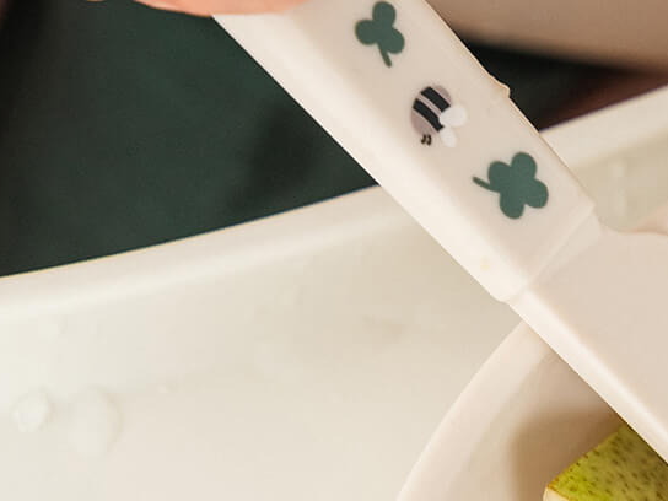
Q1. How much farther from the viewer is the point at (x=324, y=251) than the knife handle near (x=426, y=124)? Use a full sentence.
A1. Relative to the knife handle near (x=426, y=124), the point at (x=324, y=251) is further back by 43 mm.

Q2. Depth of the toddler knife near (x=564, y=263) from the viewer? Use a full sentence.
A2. In this image, the depth of the toddler knife near (x=564, y=263) is roughly 217 mm.

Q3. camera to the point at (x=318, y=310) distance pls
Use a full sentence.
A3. Judging by eye, the point at (x=318, y=310) is 253 mm from the camera.

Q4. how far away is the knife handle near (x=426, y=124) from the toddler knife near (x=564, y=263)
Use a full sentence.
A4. The toddler knife near (x=564, y=263) and the knife handle near (x=426, y=124) are 24 mm apart.

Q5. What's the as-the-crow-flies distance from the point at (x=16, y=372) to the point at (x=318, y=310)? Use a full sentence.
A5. The distance separating the point at (x=16, y=372) and the point at (x=318, y=310) is roughly 37 mm.

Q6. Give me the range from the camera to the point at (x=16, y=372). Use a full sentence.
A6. In camera coordinates, the point at (x=16, y=372) has a depth of 244 mm.

